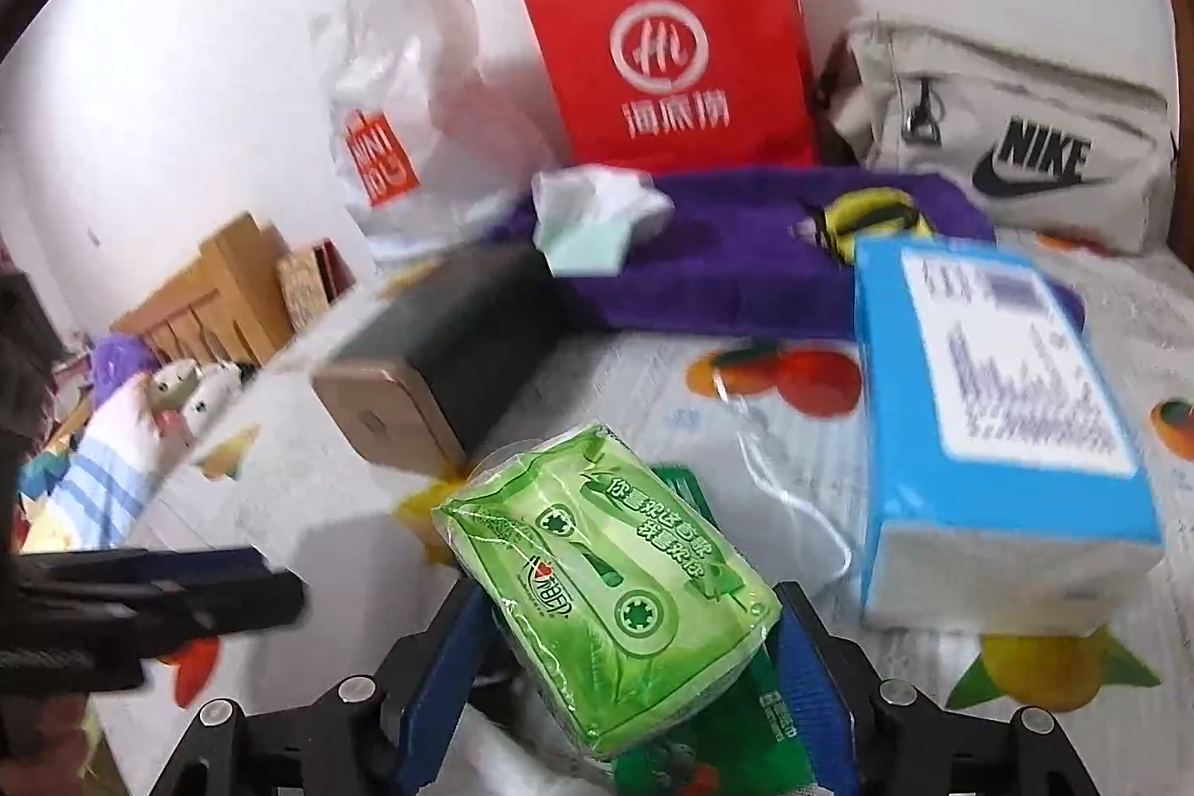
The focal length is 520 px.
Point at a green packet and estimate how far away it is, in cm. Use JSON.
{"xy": [628, 606], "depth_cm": 10.3}
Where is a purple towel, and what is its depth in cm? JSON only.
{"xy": [731, 267], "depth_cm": 23.8}
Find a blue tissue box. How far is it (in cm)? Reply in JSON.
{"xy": [1013, 516], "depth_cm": 9.2}
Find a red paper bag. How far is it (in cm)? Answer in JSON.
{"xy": [670, 34], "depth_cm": 31.6}
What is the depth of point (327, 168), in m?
0.628
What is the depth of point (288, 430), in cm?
30.7
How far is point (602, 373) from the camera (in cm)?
26.2
